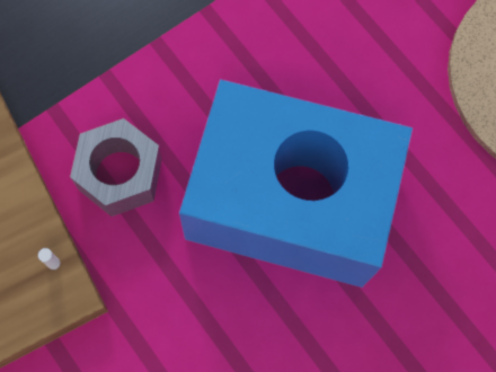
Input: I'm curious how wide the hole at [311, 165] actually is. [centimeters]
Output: 2.7 centimeters
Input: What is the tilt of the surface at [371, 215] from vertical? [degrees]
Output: 90°
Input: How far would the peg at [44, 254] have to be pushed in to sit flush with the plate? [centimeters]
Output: 1.5 centimeters
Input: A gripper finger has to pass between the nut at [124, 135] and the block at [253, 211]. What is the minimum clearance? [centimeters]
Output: 1.7 centimeters
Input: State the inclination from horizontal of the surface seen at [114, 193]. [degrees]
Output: 0°
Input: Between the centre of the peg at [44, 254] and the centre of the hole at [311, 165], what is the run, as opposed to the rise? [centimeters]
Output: 10.3 centimeters
